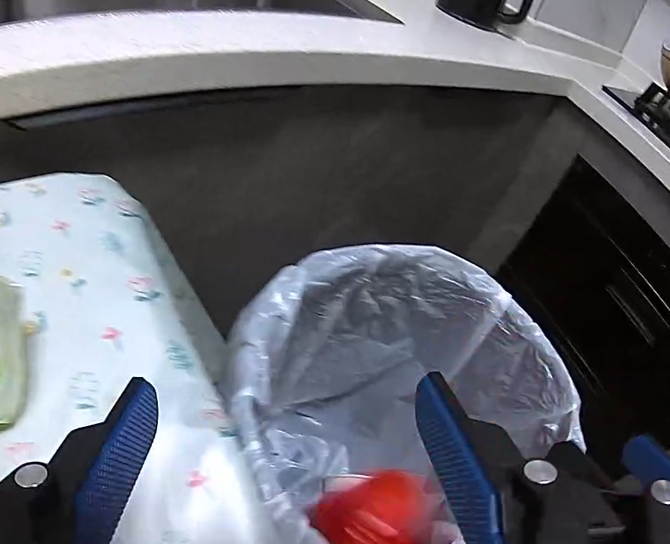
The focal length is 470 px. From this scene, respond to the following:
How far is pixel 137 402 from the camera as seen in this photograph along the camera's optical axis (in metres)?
0.103

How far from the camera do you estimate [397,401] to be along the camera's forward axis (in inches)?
17.41

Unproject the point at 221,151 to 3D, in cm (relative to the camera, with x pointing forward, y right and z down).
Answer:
(48.3, -12.1, -13.1)

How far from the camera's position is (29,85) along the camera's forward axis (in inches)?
11.48

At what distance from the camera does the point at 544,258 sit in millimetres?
957

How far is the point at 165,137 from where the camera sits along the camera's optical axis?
0.425 m

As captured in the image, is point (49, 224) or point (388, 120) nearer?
point (49, 224)

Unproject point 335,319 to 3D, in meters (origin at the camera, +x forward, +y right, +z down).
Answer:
(0.367, 0.000, 0.037)

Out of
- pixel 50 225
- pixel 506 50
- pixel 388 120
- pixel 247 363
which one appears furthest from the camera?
pixel 506 50

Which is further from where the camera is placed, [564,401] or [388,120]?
[388,120]

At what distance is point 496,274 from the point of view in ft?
3.524

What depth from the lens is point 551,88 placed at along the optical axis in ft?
2.408

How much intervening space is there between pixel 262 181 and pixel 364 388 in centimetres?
27.4

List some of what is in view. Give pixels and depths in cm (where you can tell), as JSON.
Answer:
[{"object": "clear bag", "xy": [403, 311]}, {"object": "red plastic bag", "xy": [369, 519], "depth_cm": 26.8}, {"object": "counter", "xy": [131, 62], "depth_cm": 33.4}, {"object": "floral-cloth table", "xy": [101, 251], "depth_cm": 27.5}]

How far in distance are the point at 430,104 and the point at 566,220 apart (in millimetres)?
459

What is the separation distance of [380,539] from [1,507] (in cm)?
25.0

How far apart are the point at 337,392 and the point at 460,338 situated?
0.143 meters

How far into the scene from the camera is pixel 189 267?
1.956 feet
